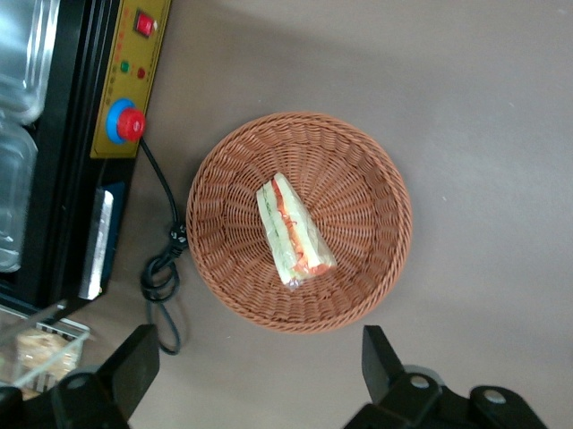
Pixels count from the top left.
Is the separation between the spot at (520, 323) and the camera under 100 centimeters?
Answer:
yes
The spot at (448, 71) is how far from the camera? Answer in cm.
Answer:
43.9
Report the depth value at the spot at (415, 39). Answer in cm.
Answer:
43.8
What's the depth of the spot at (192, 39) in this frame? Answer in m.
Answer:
0.477
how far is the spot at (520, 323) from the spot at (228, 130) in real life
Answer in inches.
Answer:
19.4
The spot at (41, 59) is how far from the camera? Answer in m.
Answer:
0.389
